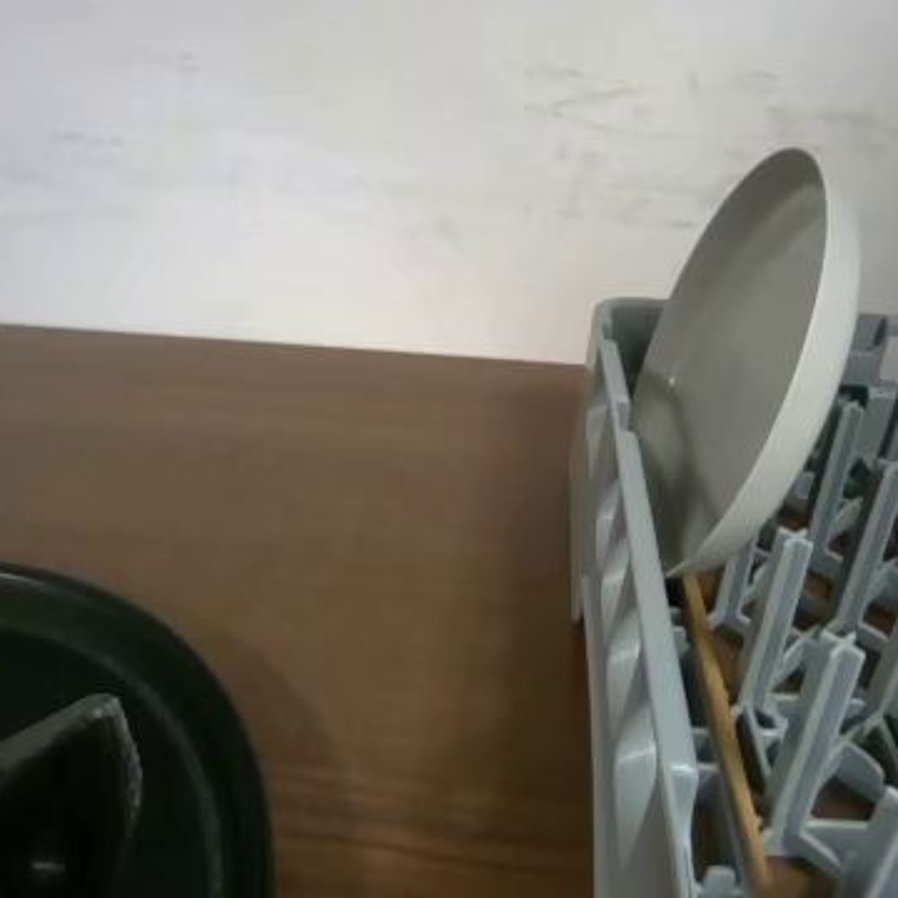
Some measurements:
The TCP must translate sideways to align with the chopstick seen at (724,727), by 7.4 cm to the right.
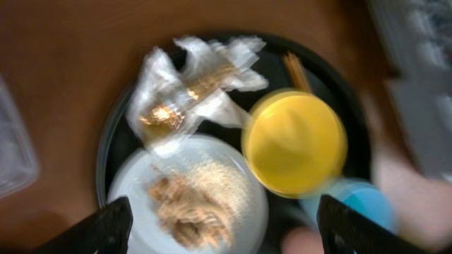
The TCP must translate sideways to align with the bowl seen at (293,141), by 9.1 cm to the right.
